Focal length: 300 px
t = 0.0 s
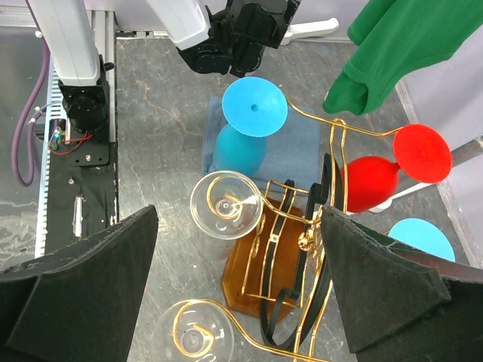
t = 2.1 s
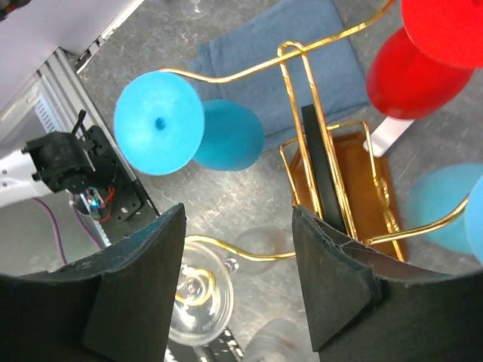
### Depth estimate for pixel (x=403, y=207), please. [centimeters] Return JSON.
{"estimate_cm": 40.2}

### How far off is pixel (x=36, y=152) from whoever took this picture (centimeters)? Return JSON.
{"estimate_cm": 42.7}

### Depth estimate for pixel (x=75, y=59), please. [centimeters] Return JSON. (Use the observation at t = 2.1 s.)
{"estimate_cm": 64.2}

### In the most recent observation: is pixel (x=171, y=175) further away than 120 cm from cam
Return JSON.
{"estimate": false}

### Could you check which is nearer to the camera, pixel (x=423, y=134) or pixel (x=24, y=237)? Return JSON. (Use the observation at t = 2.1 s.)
{"estimate": "pixel (x=423, y=134)"}

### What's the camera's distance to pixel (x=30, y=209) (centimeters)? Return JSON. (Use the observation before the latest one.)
{"estimate_cm": 50.0}

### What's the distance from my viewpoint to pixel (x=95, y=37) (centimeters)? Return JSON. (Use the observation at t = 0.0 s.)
{"estimate_cm": 66.4}

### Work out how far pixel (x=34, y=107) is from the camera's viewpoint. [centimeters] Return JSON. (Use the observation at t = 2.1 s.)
{"estimate_cm": 64.2}

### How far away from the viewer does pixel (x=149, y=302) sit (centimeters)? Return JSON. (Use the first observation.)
{"estimate_cm": 48.2}

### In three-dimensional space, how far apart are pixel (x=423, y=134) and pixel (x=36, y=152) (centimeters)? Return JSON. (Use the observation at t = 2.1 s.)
{"estimate_cm": 55.1}

